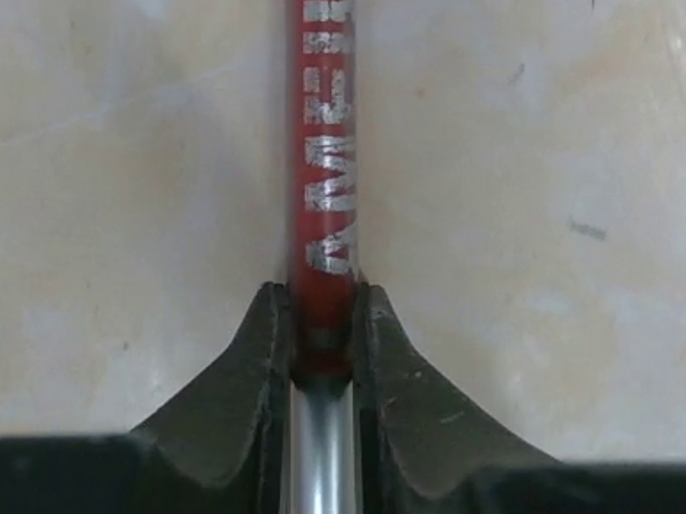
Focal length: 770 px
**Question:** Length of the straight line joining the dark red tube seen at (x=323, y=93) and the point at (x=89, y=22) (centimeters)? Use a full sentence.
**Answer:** The real-world distance between the dark red tube seen at (x=323, y=93) and the point at (x=89, y=22) is approximately 5.2 centimetres.

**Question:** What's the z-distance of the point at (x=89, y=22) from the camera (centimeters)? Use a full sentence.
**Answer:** In camera coordinates, the point at (x=89, y=22) has a depth of 14.8 centimetres.

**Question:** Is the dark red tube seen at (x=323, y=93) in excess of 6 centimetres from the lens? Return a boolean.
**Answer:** True

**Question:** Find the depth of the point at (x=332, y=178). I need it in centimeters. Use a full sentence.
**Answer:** The photo places the point at (x=332, y=178) at a depth of 13.8 centimetres.

